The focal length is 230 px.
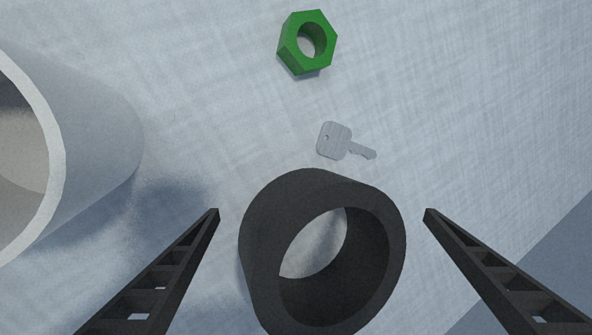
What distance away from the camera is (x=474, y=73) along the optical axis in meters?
0.22

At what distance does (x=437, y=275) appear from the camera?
0.25 meters

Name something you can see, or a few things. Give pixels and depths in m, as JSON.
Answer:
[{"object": "key", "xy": [339, 142], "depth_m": 0.172}, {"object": "nut", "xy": [319, 38], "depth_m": 0.147}]

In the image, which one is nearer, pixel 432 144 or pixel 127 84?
pixel 127 84

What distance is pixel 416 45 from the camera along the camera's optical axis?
0.618 feet

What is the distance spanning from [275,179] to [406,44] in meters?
0.15

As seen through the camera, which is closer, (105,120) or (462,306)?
(105,120)

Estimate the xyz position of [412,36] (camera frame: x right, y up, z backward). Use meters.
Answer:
(0.096, 0.107, -0.186)

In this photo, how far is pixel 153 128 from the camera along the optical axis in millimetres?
129

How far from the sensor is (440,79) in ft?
0.67

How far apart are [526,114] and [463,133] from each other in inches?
4.34

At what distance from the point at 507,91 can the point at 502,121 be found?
0.104ft

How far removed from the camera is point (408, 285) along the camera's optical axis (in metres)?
0.23

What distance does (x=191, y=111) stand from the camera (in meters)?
0.14

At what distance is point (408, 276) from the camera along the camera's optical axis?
9.17 inches

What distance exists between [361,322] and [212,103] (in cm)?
16.9

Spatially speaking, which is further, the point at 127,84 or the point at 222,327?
the point at 222,327

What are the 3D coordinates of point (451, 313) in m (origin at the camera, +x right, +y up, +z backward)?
(0.188, -0.177, -0.274)
